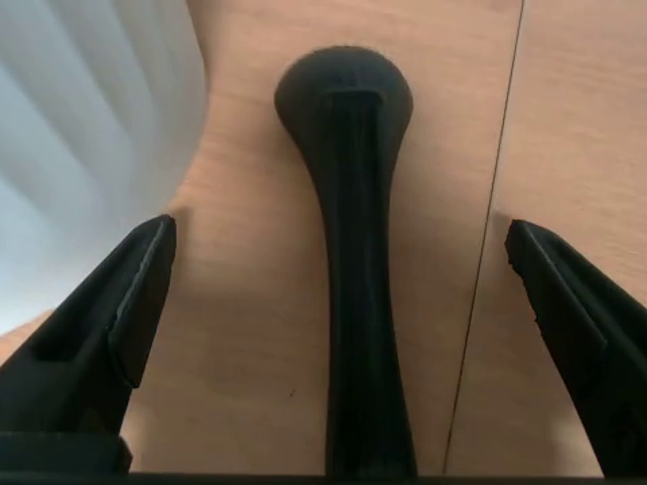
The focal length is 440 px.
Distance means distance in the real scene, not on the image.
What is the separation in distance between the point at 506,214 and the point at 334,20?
9.4 centimetres

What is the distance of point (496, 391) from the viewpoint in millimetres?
121

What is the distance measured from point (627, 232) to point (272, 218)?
106mm

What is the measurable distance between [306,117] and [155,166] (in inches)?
1.89

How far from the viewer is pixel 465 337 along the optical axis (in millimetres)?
125

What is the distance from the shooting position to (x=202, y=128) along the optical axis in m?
0.15

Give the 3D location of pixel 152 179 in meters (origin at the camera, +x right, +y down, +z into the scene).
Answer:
(-0.052, -0.019, 0.132)

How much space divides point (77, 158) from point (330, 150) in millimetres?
66

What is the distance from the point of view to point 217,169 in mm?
143

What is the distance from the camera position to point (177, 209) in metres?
0.14

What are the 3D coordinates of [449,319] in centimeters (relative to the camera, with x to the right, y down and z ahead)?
(3.6, 2.2, 12.7)

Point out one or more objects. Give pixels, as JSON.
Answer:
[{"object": "black-handled utensil", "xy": [347, 270]}]

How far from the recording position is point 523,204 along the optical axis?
0.14 m

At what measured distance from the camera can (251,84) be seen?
6.05 inches

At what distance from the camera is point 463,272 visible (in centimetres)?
13.0
